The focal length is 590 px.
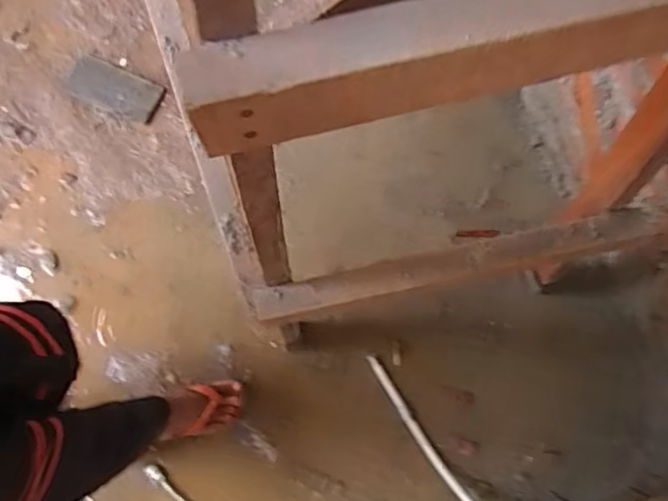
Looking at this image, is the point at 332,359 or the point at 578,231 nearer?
the point at 578,231

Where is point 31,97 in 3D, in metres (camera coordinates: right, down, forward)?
(-0.645, -0.325, 1.271)

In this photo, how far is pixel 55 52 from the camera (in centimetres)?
130.6

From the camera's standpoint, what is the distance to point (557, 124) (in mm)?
1256

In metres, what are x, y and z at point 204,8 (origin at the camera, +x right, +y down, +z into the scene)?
(-0.068, -0.126, 0.310)

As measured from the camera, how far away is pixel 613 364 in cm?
121.5

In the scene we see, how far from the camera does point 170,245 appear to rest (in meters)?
1.231

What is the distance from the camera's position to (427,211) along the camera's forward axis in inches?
50.44

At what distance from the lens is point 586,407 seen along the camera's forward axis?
3.880 feet

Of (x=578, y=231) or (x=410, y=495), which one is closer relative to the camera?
(x=578, y=231)

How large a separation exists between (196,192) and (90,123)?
273mm

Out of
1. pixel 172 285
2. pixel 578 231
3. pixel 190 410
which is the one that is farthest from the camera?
pixel 172 285

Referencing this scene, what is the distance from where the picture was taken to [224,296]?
1203mm

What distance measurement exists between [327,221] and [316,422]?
415 mm

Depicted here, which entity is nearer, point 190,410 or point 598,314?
point 190,410

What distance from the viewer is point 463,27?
1.090ft

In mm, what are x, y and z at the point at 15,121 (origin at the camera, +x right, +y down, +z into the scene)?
(-674, -274, 1262)

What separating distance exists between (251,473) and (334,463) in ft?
0.550

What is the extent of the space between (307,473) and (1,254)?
2.472 ft

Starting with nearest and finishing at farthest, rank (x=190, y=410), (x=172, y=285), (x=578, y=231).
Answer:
(x=578, y=231) → (x=190, y=410) → (x=172, y=285)

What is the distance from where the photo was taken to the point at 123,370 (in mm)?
1178

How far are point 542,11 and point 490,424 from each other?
98.7 cm

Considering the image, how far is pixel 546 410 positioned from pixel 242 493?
62.0 cm
